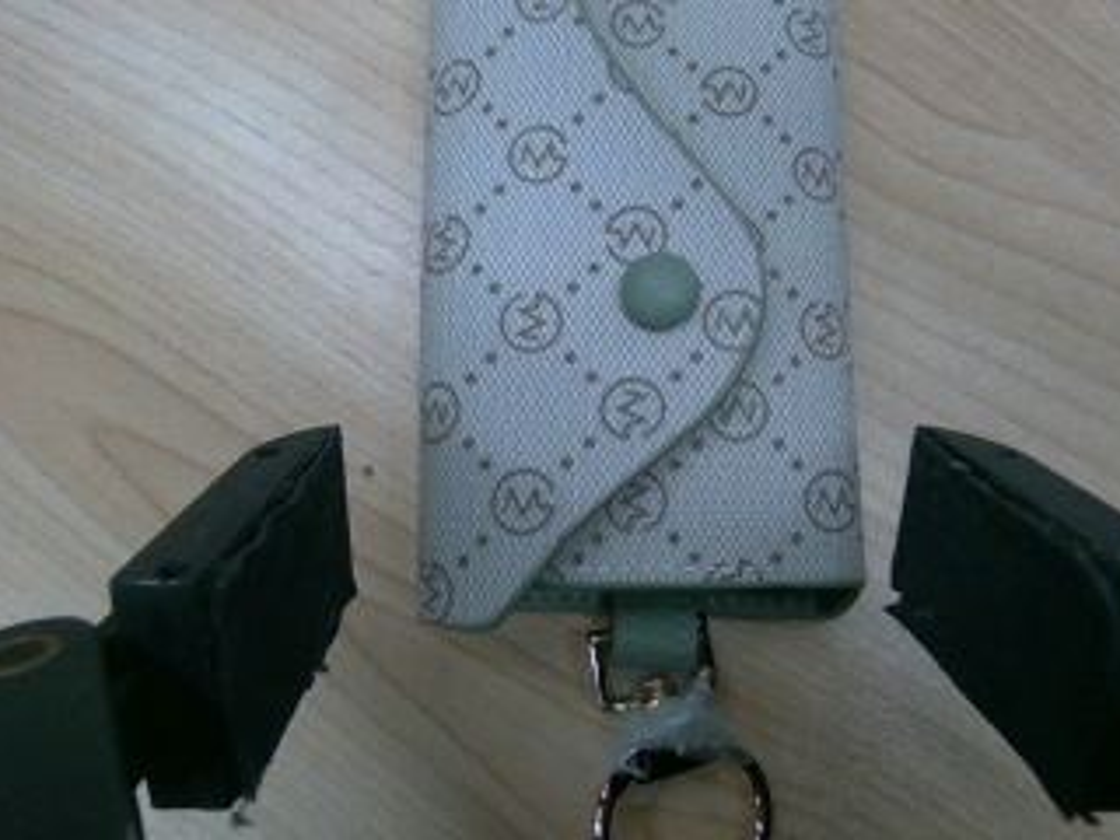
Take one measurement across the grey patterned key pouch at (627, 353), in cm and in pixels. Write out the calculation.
Real span ~ 6.0 cm
Opposite edges: (425, 353), (848, 353)
Span in the image = 848 - 425 = 423 px
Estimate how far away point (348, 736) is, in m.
0.118
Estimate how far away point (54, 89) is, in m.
0.133
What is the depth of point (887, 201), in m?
0.130
